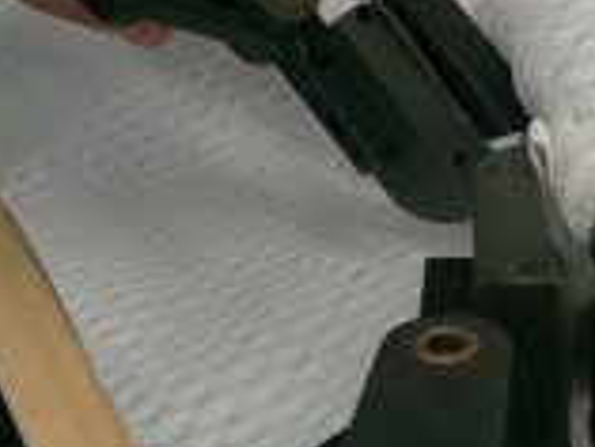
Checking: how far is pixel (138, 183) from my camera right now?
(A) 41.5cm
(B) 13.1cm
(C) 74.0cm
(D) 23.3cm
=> D
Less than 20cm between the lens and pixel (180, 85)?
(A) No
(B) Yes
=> A
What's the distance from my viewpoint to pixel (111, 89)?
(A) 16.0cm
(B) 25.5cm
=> B
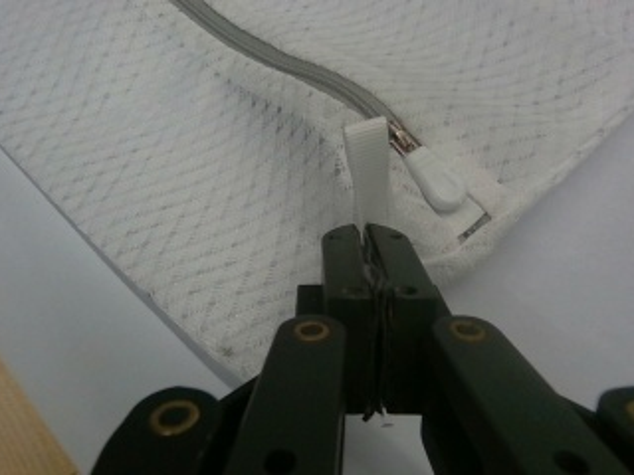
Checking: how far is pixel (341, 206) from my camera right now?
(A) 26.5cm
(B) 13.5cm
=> B
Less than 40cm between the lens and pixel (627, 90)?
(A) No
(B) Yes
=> B
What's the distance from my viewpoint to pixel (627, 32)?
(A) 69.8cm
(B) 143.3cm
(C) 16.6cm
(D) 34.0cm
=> C
